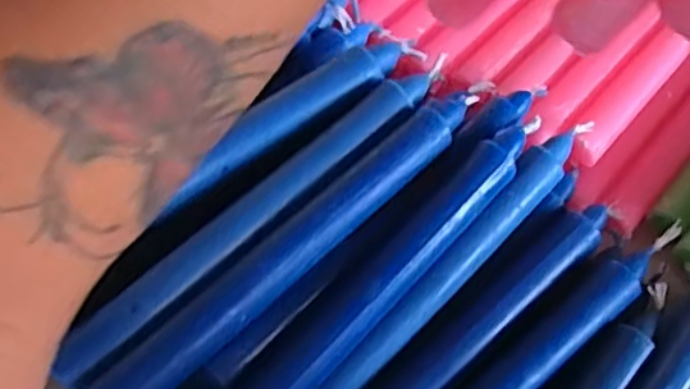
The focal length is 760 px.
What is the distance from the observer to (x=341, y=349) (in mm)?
324

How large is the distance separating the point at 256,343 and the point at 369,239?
0.214 ft

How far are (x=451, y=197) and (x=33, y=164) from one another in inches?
7.64

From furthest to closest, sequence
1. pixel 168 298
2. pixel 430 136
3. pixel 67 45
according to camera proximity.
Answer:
pixel 430 136 > pixel 168 298 > pixel 67 45

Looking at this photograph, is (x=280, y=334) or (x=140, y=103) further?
(x=280, y=334)

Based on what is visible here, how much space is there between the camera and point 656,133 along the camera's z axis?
0.414m

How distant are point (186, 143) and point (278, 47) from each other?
0.036 metres

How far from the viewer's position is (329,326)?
1.056 ft

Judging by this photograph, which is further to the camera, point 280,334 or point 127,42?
point 280,334

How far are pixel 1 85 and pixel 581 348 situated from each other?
254mm

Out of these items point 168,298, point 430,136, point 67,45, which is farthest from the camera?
point 430,136

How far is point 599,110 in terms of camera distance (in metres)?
0.399

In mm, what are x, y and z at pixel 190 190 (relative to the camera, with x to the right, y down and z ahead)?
(-66, -1, 346)

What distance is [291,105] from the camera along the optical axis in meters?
0.364

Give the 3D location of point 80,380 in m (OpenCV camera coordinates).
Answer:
(-0.100, 0.072, 0.306)

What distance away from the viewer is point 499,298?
0.350 metres

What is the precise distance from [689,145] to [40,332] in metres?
0.340

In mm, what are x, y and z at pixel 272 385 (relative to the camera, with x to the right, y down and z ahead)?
(-29, 78, 315)

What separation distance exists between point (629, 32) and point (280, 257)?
9.68 inches

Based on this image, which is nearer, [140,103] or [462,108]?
[140,103]

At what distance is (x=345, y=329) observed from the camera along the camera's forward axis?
0.323 meters

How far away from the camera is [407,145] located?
35.2 cm

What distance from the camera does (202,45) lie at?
0.196m
